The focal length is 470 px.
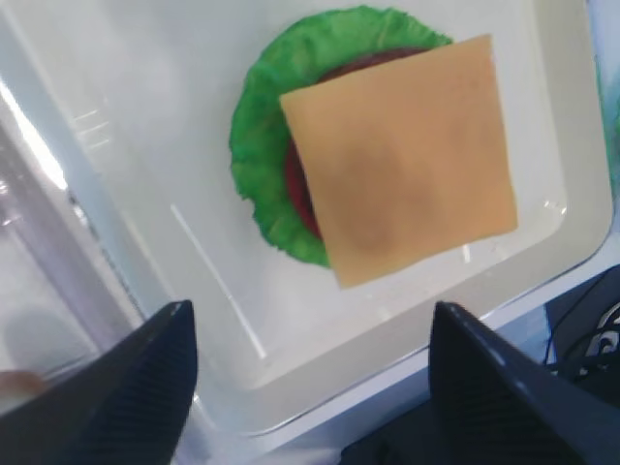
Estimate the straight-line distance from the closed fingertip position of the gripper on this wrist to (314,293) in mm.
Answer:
131

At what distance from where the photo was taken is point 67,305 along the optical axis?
8.50 inches

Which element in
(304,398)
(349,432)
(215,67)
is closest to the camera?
(215,67)

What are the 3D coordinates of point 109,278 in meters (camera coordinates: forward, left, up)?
(0.218, 0.092, -0.030)

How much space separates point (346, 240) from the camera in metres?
0.19

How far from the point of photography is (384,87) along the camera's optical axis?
176mm

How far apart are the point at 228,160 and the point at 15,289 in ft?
0.35

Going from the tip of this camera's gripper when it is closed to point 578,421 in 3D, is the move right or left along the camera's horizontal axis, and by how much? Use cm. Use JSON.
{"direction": "right", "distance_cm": 3.7}

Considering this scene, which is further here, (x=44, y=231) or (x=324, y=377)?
(x=324, y=377)

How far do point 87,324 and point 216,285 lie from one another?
0.06m

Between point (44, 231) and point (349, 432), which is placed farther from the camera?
point (349, 432)

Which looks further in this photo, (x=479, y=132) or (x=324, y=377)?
(x=324, y=377)

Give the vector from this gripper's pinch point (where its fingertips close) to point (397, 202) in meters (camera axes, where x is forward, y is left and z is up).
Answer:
(0.070, -0.034, 0.032)

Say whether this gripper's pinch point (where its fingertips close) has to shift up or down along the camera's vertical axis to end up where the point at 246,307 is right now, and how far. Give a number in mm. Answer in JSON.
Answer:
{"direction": "down", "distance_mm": 21}

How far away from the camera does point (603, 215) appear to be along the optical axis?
27.8 centimetres

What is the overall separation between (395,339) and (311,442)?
0.473 feet

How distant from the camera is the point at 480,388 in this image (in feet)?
0.30

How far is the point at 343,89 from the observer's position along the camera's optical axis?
0.570 feet

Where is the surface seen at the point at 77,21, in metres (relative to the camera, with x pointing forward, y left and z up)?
(0.186, 0.091, 0.074)

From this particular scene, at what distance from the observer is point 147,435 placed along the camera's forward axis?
91 millimetres

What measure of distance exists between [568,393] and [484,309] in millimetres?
208

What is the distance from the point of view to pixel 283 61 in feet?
0.64

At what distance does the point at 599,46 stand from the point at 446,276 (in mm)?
156

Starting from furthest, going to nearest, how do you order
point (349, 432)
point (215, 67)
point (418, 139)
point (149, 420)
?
point (349, 432)
point (215, 67)
point (418, 139)
point (149, 420)

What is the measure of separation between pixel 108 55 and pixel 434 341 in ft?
0.54

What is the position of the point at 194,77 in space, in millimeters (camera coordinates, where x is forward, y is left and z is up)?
(205, 50, 58)

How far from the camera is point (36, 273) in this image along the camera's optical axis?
0.682 feet
